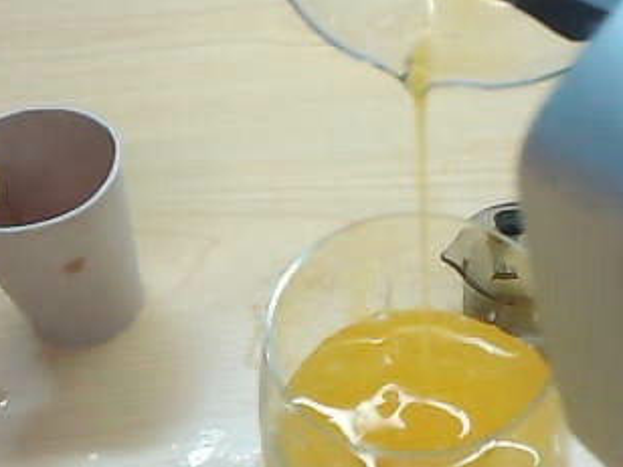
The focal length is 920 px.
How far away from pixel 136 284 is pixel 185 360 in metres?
0.044

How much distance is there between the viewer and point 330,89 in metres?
0.560

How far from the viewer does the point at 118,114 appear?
55.9 cm

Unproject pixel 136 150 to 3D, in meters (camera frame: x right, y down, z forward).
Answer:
(-0.098, -0.047, 0.537)

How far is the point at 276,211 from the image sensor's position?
0.496 metres

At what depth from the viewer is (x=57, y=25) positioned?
62.4 cm

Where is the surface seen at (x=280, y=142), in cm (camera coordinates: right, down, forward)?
(-1.8, -5.2, 53.1)

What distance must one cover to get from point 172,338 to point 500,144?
21.1cm

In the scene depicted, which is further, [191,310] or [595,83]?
[191,310]

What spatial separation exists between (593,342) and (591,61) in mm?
34

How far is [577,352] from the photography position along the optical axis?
0.098 meters

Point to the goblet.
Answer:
(282, 342)

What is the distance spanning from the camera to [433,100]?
54.5 centimetres

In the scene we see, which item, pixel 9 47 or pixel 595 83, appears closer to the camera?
pixel 595 83

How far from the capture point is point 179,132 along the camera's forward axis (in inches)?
21.46

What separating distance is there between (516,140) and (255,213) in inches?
6.07

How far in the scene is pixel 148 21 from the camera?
61.9 centimetres
